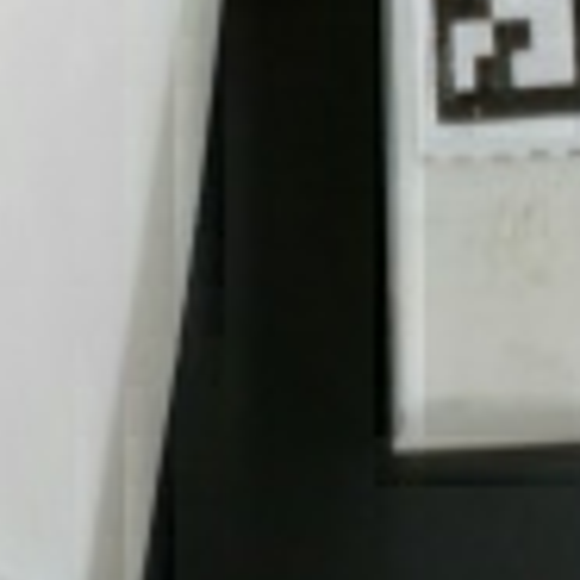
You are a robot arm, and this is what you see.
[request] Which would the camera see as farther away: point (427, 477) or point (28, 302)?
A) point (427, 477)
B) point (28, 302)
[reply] A
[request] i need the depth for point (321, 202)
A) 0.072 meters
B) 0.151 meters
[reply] B
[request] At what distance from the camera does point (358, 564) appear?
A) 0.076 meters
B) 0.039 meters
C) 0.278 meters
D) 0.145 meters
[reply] D
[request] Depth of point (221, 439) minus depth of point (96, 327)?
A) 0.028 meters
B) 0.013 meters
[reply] A
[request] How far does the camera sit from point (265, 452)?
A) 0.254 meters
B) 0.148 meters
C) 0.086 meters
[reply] B
